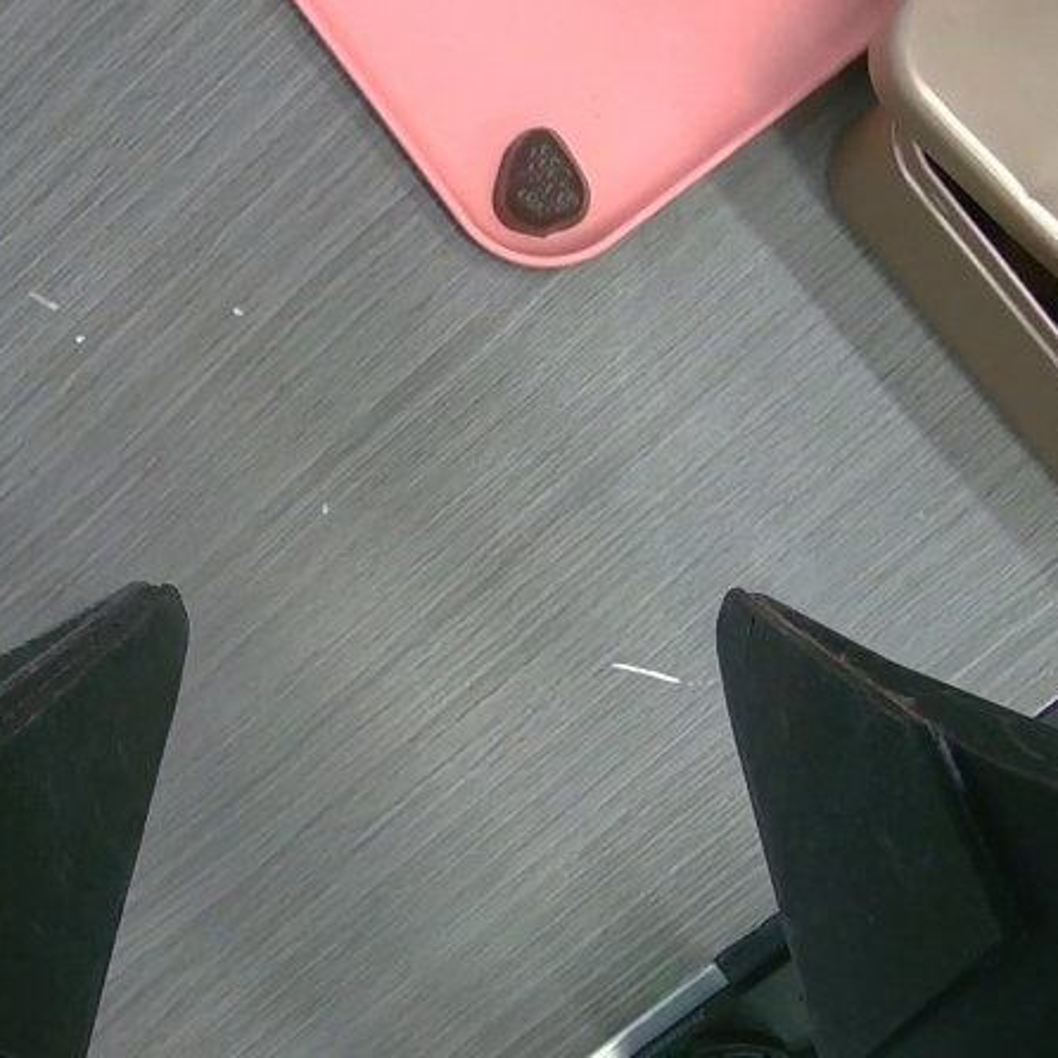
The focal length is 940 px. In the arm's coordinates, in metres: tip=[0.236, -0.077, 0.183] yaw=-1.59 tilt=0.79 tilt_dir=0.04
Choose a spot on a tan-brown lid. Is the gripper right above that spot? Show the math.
Tan-brown lid: at (1054, 60)
Where the gripper would land: (479, 503)
Gap right in the image ≈ 0.146 m
Gap up in the image ≈ 0.121 m
Image right, in the arm's axes = (cos(yaw), sin(yaw)) = (cos(-1.59), sin(-1.59)) = (-0.019, -1.000)
Image up, in the arm's axes = (-sin(yaw), cos(yaw)) = (1.000, -0.019)
Move = gap right * image right + gap up * image up = 0.146 * (-0.019, -1.000) + 0.121 * (1.000, -0.019) = (0.118, -0.148) m
New position = tip + move = (0.236, -0.077) + (0.118, -0.148) = (0.354, -0.225) m
Distance to move = sqrt(0.118^2 + (-0.148)^2) = 0.189 m
Lined up (within 0.02 m)? 0.189 >= 0.02, so no
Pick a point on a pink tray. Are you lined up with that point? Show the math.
Pink tray: at (653, 39)
Where the gripper would land: (479, 503)
Gap right in the image ≈ 0.055 m
Gap up in the image ≈ 0.151 m
Image right, in the arm's axes = (cos(yaw), sin(yaw)) = (cos(-1.59), sin(-1.59)) = (-0.019, -1.000)
Image up, in the arm's axes = (-sin(yaw), cos(yaw)) = (1.000, -0.019)
Move = gap right * image right + gap up * image up = 0.055 * (-0.019, -1.000) + 0.151 * (1.000, -0.019) = (0.150, -0.058) m
New position = tip + move = (0.236, -0.077) + (0.150, -0.058) = (0.386, -0.135) m
Distance to move = sqrt(0.150^2 + (-0.058)^2) = 0.161 m
Lined up (within 0.02 m)? 0.161 >= 0.02, so no
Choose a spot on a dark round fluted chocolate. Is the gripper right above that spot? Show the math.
Dark round fluted chocolate: at (539, 190)
Where the gripper would land: (479, 503)
Gap right in the image ≈ 0.018 m
Gap up in the image ≈ 0.099 m
Image right, in the arm's axes = (cos(yaw), sin(yaw)) = (cos(-1.59), sin(-1.59)) = (-0.019, -1.000)
Image up, in the arm's axes = (-sin(yaw), cos(yaw)) = (1.000, -0.019)
Move = gap right * image right + gap up * image up = 0.018 * (-0.019, -1.000) + 0.099 * (1.000, -0.019) = (0.099, -0.020) m
New position = tip + move = (0.236, -0.077) + (0.099, -0.020) = (0.335, -0.097) m
Distance to move = sqrt(0.099^2 + (-0.020)^2) = 0.101 m
Lined up (within 0.02 m)? 0.101 >= 0.02, so no
